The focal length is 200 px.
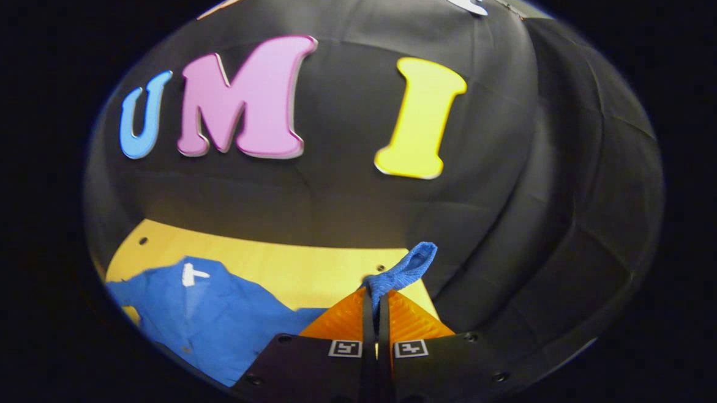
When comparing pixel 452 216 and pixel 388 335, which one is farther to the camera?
pixel 452 216

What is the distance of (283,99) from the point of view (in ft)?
1.027

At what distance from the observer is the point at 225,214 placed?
48.3cm

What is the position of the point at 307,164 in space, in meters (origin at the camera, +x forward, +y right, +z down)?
(0.409, -0.111, -0.091)

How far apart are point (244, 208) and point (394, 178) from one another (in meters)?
0.405

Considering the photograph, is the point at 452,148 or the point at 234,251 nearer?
the point at 452,148

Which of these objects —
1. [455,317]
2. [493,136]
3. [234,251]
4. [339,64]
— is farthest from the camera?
[455,317]

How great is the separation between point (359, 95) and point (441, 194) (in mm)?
343

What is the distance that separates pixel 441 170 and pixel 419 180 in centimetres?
6.4

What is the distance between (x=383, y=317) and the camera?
0.295 ft

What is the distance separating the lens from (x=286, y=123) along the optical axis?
0.344m

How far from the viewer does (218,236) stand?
53.8cm

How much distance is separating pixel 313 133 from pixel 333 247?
38.6 cm

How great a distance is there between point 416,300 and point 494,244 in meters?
0.379

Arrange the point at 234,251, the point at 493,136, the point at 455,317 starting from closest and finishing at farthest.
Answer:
the point at 493,136 < the point at 234,251 < the point at 455,317

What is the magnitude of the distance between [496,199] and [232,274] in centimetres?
80.9

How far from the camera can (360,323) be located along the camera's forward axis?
3.31 inches

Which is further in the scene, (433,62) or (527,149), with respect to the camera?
(527,149)

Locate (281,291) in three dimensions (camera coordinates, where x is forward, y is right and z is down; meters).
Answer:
(0.401, -0.189, 0.243)

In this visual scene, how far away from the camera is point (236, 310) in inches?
11.75

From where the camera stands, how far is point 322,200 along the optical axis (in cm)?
47.2

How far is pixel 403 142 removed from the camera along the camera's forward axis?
0.395 meters

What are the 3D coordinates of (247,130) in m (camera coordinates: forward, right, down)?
(0.341, -0.237, -0.168)
